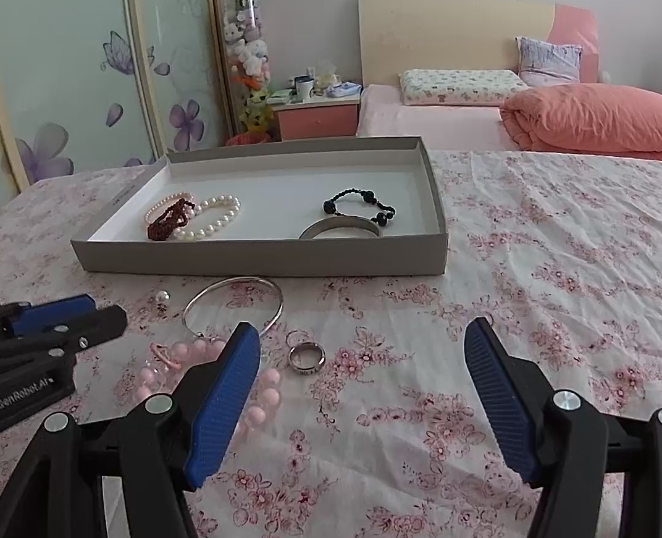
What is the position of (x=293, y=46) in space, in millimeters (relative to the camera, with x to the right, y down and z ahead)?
(-251, -1335, 2019)

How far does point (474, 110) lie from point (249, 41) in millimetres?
1314

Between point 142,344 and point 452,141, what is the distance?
1307mm

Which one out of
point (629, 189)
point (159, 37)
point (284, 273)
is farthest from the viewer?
point (159, 37)

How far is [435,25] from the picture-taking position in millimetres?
1782

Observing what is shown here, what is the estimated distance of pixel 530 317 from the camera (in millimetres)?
220

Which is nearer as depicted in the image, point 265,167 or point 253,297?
point 253,297

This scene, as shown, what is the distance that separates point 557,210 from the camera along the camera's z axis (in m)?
0.316

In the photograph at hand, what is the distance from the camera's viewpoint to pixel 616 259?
250mm

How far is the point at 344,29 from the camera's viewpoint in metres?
1.926

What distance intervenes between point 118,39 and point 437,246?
1629 millimetres

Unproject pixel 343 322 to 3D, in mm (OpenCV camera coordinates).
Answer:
(7, 34, 243)

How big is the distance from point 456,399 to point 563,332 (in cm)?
8.6

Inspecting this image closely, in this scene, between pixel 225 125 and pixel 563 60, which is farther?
pixel 225 125

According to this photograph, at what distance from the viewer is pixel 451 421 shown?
17.5 cm

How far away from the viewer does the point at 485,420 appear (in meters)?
0.171

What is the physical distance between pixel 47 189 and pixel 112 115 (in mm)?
935

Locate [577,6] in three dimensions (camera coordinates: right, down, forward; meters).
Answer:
(1.510, -1.594, 1.562)

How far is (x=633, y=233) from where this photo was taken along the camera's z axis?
268 millimetres

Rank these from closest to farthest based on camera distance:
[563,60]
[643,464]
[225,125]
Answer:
[643,464]
[563,60]
[225,125]

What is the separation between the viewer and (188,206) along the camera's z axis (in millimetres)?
380

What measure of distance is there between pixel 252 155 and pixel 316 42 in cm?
196.1

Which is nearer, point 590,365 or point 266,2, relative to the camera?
point 590,365
